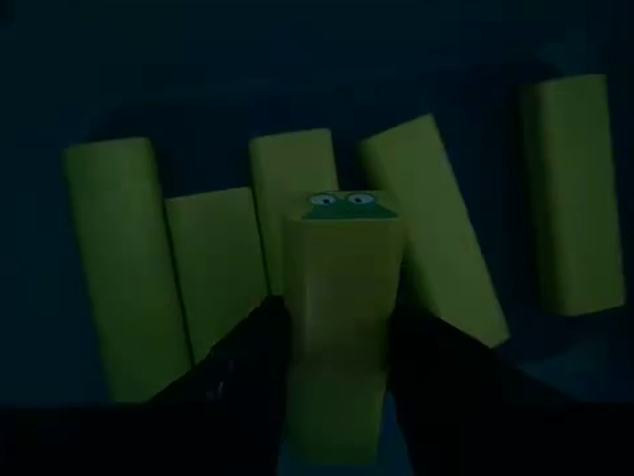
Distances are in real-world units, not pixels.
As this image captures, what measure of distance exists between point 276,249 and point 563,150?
3.76 inches

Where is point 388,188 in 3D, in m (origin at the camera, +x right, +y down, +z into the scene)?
(0.021, -0.015, 0.130)

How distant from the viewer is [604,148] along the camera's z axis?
0.141m

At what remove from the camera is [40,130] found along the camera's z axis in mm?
125

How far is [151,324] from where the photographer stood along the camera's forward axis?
120 millimetres

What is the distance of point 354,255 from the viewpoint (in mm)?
90

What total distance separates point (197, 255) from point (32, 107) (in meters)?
0.068

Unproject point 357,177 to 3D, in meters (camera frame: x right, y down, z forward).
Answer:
(0.013, -0.020, 0.141)

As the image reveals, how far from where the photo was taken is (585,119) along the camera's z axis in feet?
0.457

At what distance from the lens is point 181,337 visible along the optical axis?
123 mm

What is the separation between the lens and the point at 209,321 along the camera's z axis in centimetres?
12.2

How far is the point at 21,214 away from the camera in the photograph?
0.125 metres

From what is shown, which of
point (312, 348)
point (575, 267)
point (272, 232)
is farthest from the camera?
point (575, 267)

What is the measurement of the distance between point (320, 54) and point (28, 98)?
9.0cm

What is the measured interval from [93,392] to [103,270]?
0.045 meters

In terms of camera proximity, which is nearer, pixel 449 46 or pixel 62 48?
pixel 62 48

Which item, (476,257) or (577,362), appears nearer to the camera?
(476,257)
